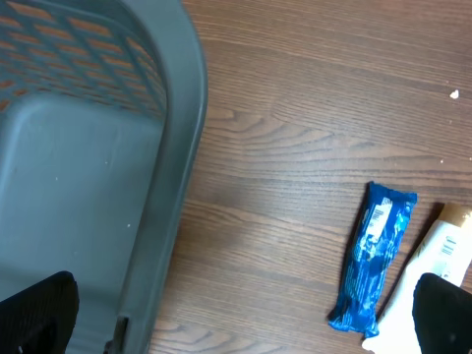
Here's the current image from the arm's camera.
Question: Which way to the basket located at (66, 80) from the tool tip, left or right?
Answer: left

Question: Say whether the white tube located at (443, 255) is less than 90 cm from the pincer tips. (yes/no)
Answer: yes

Question: Distance from the end of the fingers to the blue packet located at (389, 205), please.
Answer: 34.1 cm

Question: How far above or below the gripper's pointing line does the basket located at (66, 80) sit in the in-hand camera?
Answer: up 1.8 cm

